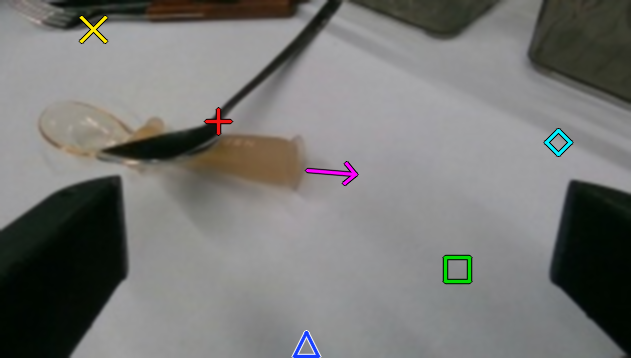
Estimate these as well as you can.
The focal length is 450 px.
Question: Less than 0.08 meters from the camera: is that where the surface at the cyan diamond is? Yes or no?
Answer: No.

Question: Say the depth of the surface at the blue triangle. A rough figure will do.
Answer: 0.14 meters.

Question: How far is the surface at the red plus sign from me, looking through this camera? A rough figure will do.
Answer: 0.19 meters.

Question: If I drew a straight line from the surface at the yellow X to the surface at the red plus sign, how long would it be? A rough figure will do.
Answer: 0.16 meters.

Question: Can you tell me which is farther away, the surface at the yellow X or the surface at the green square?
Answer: The surface at the yellow X.

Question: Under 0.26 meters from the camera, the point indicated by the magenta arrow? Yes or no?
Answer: Yes.

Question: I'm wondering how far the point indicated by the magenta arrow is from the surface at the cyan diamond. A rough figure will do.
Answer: 0.08 meters.

